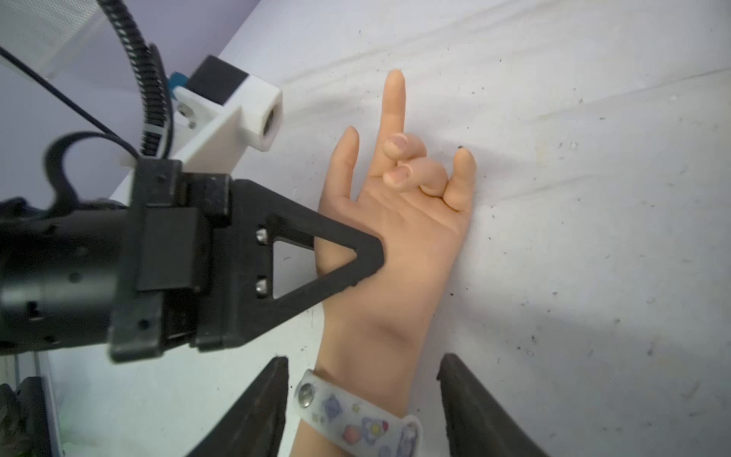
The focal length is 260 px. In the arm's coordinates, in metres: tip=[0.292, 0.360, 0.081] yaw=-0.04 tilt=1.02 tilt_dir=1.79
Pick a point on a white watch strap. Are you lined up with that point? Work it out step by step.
White watch strap: pixel (356, 421)
Spot straight below the gripper: (383, 371)
Offset right in the picture ≈ -0.010 m
Offset up in the picture ≈ -0.016 m
Picture right, in the arm's axes = (cos(yaw), sin(yaw)) = (cos(-0.04), sin(-0.04)) = (0.999, -0.040)
Picture up, in the arm's axes = (-sin(yaw), cos(yaw)) = (0.040, 0.999)
Move = offset right × picture right + offset up × picture up = -0.010 × (0.999, -0.040) + (-0.016) × (0.040, 0.999) = (-0.011, -0.016) m
New position = tip + move = (0.292, 0.360) + (-0.011, -0.016) = (0.281, 0.344) m
Distance to move = √((-0.011)² + (-0.016)²) = 0.019 m
Lined up (within 0.02 m)? 0.019 < 0.02, so yes
